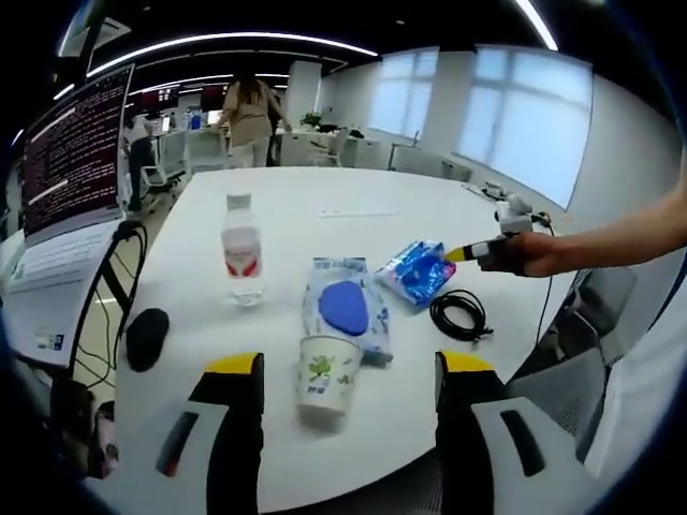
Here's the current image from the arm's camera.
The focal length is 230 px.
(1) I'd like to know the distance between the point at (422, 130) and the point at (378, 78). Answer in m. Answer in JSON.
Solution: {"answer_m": 1.94}
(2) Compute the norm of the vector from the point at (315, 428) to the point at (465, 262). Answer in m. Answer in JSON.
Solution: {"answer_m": 0.51}
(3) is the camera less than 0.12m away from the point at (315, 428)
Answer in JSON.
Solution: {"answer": false}
